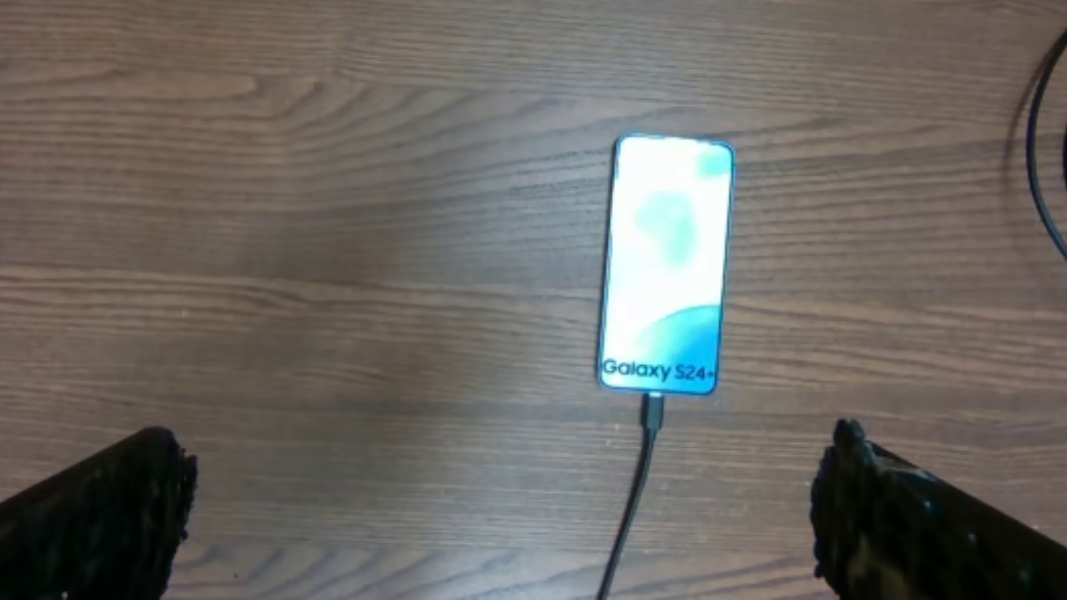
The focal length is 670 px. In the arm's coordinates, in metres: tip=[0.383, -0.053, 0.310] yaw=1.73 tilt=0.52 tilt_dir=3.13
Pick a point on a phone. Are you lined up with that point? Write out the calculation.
Phone: at (670, 183)
Spot straight below the gripper: (462, 313)
Gap right in the picture ~ 0.127 m
Gap up in the picture ~ 0.081 m
Picture right, in the arm's axes = (cos(yaw), sin(yaw)) = (cos(1.73), sin(1.73)) = (-0.159, 0.987)
Picture up, in the arm's axes = (-sin(yaw), cos(yaw)) = (-0.987, -0.159)
Move = gap right * picture right + gap up * picture up = 0.127 * (-0.159, 0.987) + 0.081 * (-0.987, -0.159) = (-0.100, 0.112) m
Target = tip + move = (0.383, -0.053) + (-0.100, 0.112) = (0.283, 0.059) m
Length of the move = sqrt((-0.100)**2 + 0.112**2) = 0.150 m
Lined up (within 0.02 m)? 0.150 >= 0.02, so no
